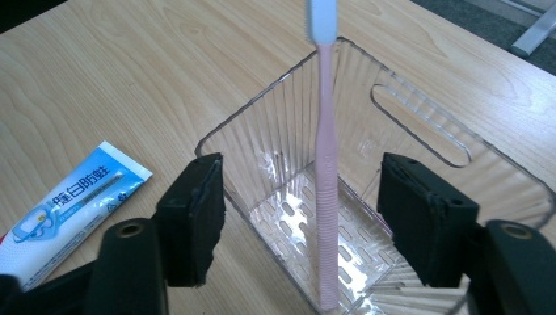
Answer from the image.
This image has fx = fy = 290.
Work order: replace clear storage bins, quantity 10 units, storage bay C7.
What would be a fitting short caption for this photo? Toothbrush, toothpaste and a clear plastic basket
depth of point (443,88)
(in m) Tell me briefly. 0.260 m.
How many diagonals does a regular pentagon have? Five diagonals
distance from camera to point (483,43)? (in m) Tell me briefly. I'd say 0.281 m.
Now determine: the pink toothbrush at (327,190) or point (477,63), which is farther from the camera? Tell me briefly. It would be point (477,63).
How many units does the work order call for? The work order calls for 10 units.
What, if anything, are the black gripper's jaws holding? Nothing
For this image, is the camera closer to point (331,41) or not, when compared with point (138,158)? Yes
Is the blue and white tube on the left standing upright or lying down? The tube is lying down on the table.
